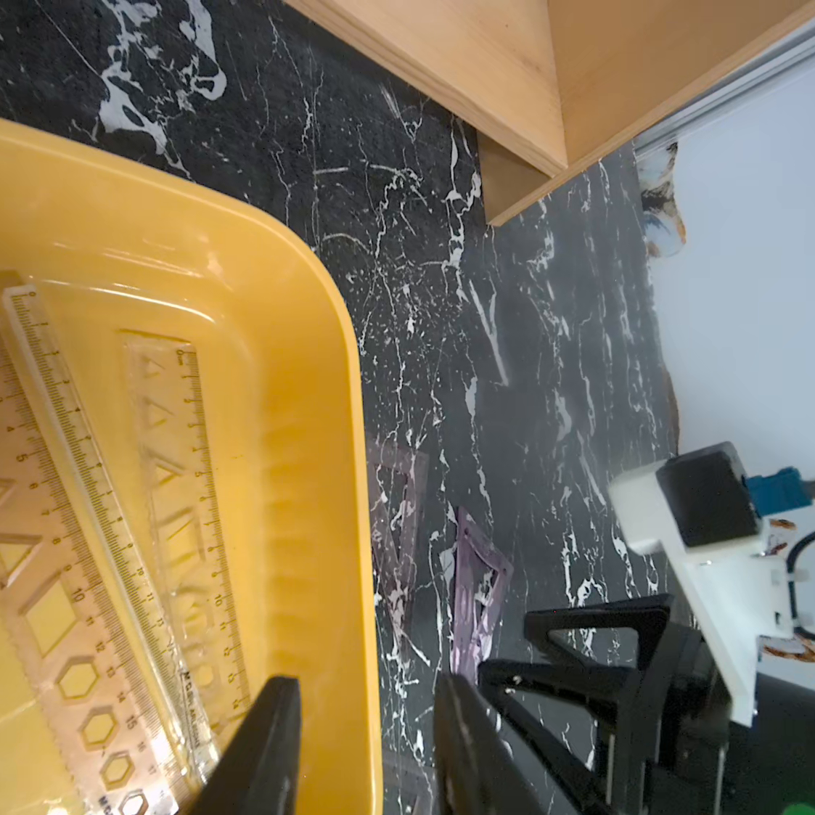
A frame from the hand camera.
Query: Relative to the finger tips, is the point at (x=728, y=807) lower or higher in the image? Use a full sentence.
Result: The point at (x=728, y=807) is lower in the image.
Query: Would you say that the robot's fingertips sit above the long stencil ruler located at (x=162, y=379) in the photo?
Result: No.
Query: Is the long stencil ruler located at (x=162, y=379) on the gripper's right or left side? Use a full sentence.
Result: In this image, the long stencil ruler located at (x=162, y=379) sits on the gripper's left.
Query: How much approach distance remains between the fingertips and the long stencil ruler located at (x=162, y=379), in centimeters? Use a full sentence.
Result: In the gripper's forward direction, the gap from the tips to the long stencil ruler located at (x=162, y=379) measures 12.8 cm.
